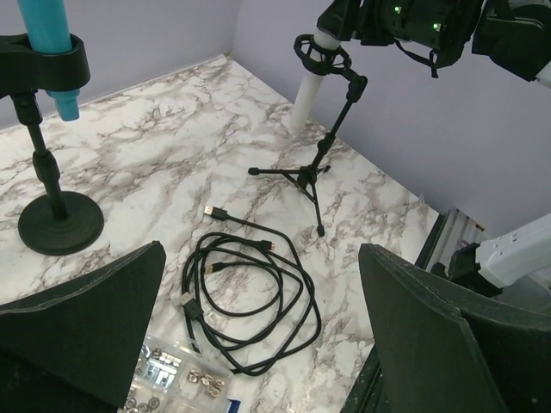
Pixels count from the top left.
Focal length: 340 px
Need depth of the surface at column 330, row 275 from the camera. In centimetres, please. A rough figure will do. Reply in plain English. The surface at column 330, row 275 sits 61cm from the camera.
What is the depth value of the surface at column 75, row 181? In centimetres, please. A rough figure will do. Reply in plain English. In camera coordinates, the surface at column 75, row 181 has a depth of 56cm.
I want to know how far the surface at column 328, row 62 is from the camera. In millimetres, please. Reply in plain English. The z-distance from the camera to the surface at column 328, row 62 is 516mm.
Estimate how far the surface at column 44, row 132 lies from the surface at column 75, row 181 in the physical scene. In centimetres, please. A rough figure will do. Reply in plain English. The Euclidean distance from the surface at column 75, row 181 to the surface at column 44, row 132 measures 13cm.
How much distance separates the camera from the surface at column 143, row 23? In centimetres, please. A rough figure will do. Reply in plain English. From where the picture was taken, the surface at column 143, row 23 is about 67cm away.
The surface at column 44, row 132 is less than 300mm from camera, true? no
